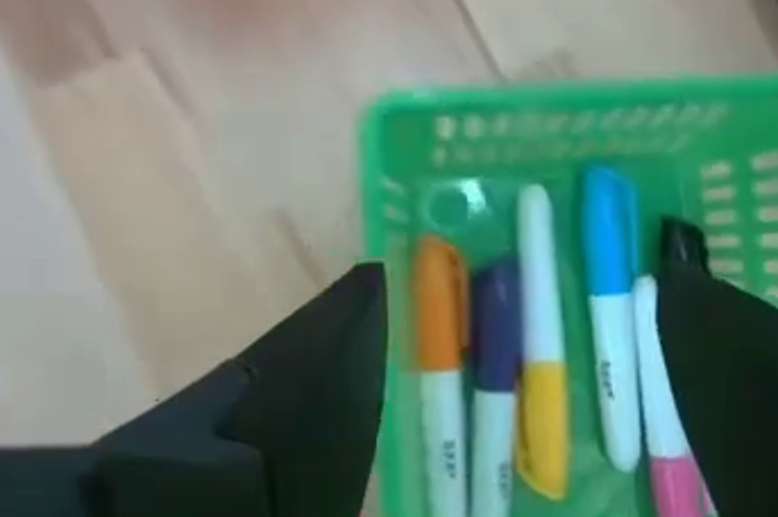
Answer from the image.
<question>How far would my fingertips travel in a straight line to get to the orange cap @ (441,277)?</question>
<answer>10.0 cm</answer>
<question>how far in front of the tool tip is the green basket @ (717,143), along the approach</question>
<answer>9.9 cm</answer>
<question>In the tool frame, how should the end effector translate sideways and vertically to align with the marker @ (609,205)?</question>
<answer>right 3.5 cm, down 3.2 cm</answer>
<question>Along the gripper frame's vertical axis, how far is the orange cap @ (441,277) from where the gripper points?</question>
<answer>down 4.8 cm</answer>
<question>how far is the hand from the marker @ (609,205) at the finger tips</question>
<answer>11.1 cm</answer>
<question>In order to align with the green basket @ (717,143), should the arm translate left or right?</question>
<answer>right</answer>
